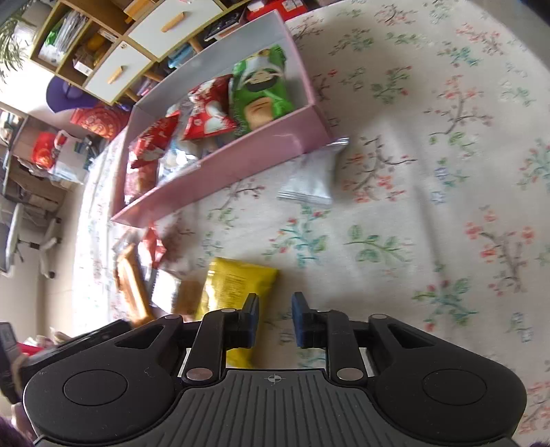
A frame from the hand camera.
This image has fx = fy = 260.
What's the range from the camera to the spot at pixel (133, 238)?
The camera's distance to the spot at pixel (133, 238) comes out to 11.5 inches.

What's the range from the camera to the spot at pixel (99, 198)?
The camera's distance to the spot at pixel (99, 198) comes out to 15.6 inches.

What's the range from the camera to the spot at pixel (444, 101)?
The camera's distance to the spot at pixel (444, 101) comes out to 5.8 inches.

